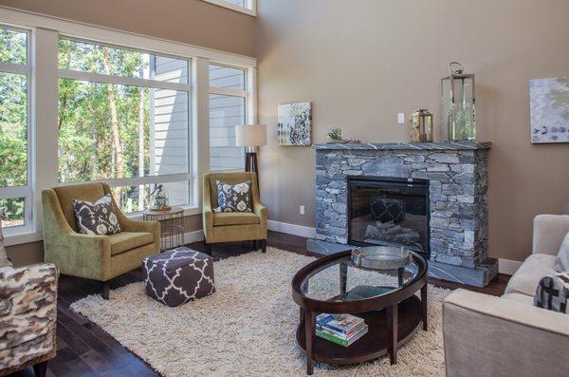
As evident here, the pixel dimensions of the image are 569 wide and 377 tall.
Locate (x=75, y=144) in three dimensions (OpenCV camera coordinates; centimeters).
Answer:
(-230, -48, 442)

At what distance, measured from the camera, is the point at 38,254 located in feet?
13.3

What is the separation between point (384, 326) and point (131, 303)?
2.04 meters

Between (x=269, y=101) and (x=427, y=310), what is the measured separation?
4.02 meters

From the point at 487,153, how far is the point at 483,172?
0.73 ft

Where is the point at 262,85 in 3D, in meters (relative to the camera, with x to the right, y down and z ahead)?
(-0.34, -1.56, 6.13)

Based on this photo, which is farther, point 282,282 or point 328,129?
point 328,129

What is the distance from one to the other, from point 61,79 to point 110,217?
1625mm

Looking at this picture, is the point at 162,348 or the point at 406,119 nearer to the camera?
the point at 162,348

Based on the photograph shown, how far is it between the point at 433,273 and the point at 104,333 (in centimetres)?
296

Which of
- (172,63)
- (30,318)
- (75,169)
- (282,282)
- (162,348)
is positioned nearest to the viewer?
(30,318)

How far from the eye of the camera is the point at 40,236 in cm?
404

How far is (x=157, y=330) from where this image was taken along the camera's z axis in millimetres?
2811

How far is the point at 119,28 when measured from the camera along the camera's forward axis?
4625mm

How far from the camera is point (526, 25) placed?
12.2ft

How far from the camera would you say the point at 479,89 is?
3996mm

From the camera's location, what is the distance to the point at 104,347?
2615 mm

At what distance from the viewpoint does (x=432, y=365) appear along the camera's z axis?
7.55 ft

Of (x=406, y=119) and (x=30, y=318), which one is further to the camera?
(x=406, y=119)

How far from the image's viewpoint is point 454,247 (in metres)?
3.86

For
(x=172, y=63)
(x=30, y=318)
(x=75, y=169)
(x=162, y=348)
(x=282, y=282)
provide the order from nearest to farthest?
(x=30, y=318) < (x=162, y=348) < (x=282, y=282) < (x=75, y=169) < (x=172, y=63)

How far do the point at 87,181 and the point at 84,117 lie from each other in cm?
72

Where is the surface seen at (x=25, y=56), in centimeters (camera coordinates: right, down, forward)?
(-258, -131, 399)
